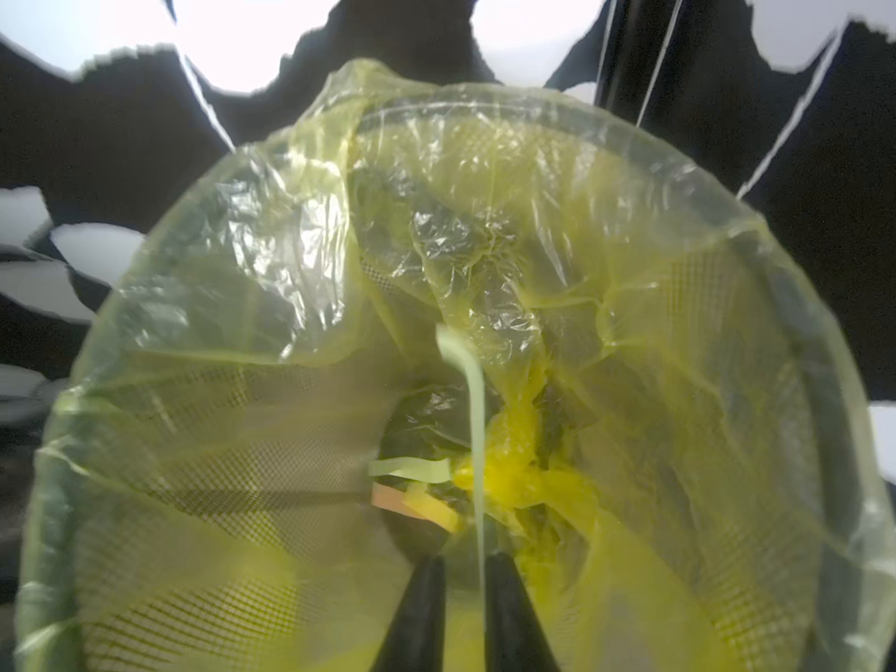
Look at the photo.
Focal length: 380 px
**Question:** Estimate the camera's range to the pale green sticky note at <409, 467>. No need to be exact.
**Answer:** I'd estimate 335 mm.

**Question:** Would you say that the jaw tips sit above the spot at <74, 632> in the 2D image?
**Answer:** Yes.

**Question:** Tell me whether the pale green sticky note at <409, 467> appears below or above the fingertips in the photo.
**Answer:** In the photo, the pale green sticky note at <409, 467> is above the fingertips.

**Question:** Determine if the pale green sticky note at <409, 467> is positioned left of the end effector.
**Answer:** yes

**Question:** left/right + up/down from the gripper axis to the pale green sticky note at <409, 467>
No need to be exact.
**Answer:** It's 45 mm to the left and 147 mm down in the gripper's frame.

